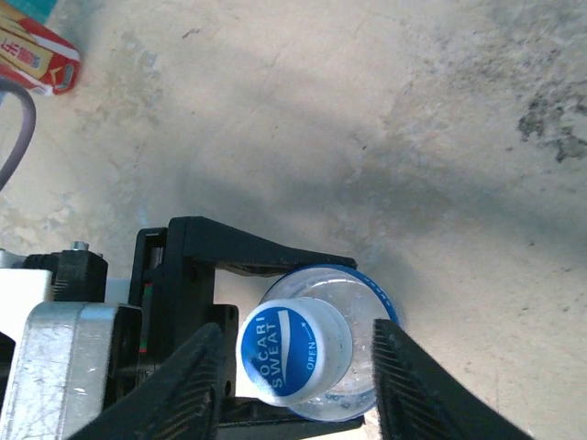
Operator: What's the spacing between the jaw tips and the round white plastic cap @ (295, 352)?
Robot: 4 mm.
